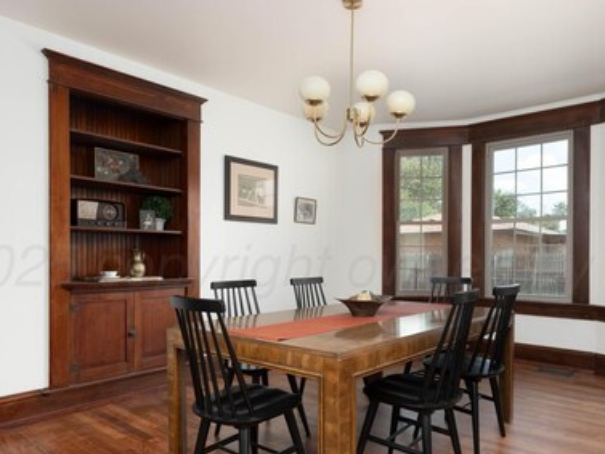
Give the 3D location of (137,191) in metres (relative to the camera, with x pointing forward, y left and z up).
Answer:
(4.23, 1.45, 0.30)

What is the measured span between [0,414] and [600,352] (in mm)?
5037

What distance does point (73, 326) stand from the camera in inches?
135

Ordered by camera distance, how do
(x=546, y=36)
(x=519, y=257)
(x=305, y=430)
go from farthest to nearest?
(x=519, y=257)
(x=546, y=36)
(x=305, y=430)

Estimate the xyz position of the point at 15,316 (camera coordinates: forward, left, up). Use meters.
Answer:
(3.23, 1.96, -0.62)

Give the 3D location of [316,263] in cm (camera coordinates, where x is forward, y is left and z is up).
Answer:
(569, -18, -46)

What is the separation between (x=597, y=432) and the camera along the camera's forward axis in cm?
285

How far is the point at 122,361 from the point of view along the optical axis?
144 inches

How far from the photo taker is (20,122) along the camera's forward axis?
332 cm

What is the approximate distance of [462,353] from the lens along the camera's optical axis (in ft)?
7.21

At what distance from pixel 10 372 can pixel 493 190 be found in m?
4.81

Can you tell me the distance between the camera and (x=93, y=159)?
12.8 feet

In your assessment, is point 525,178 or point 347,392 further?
point 525,178

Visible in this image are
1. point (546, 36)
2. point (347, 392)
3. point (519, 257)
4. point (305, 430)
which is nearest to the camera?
point (347, 392)

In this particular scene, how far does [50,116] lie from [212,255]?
5.74 feet

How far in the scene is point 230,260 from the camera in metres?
4.68

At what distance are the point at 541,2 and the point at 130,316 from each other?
3586 mm

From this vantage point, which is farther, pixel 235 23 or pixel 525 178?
pixel 525 178

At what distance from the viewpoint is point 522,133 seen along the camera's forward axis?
5.03m

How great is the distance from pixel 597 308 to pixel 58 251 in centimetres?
476

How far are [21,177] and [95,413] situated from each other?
68.0 inches

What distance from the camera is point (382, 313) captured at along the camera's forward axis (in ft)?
9.84

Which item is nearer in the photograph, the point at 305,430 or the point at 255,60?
the point at 305,430
